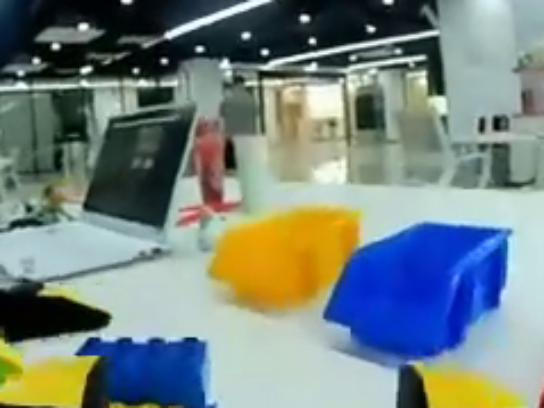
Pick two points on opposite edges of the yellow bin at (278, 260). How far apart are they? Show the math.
Real span ≈ 18.2 cm
Opposite edges: (213, 277), (359, 241)
Span in pixels = sqrt((359 - 213)^2 + (277 - 241)^2) = 150 px
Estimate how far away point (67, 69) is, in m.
5.309
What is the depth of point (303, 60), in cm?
511.9
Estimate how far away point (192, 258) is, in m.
0.720
